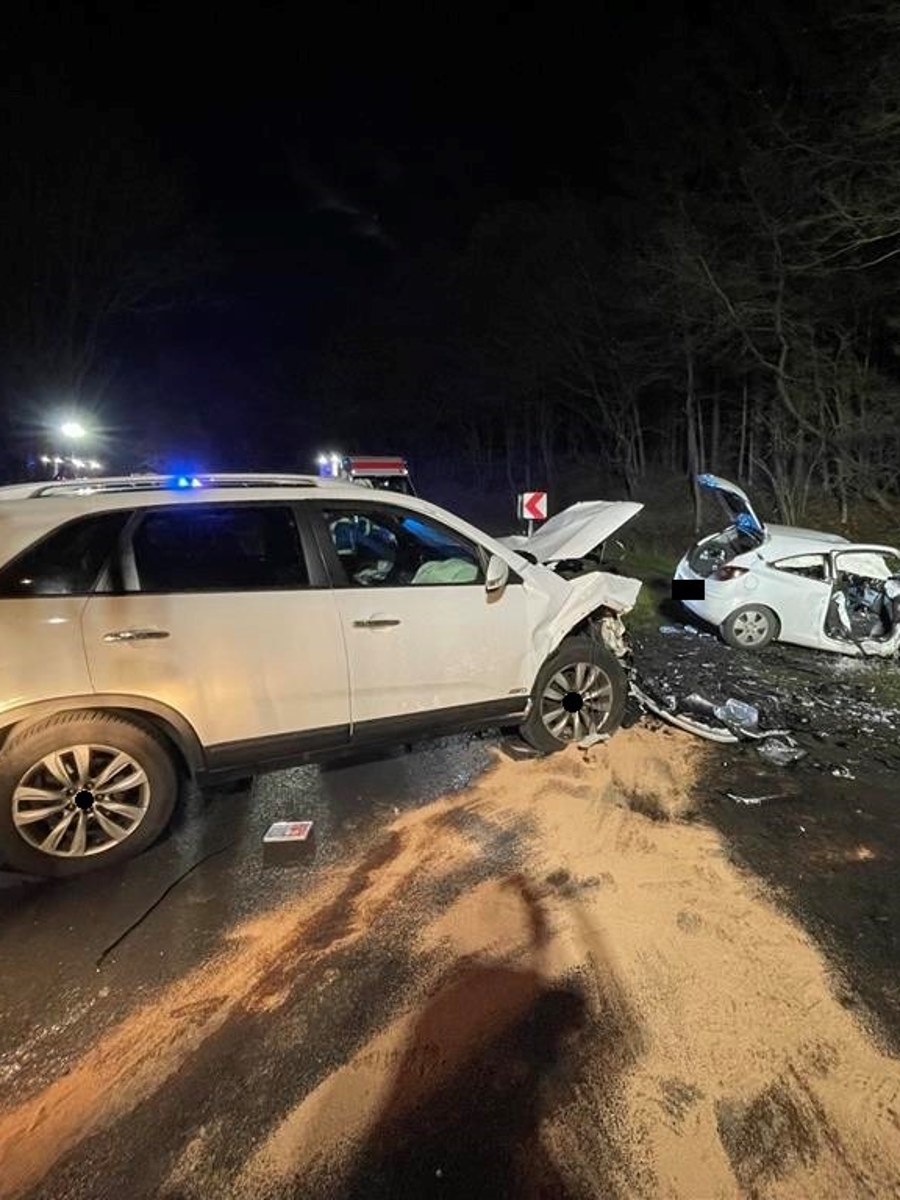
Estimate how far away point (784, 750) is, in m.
5.084
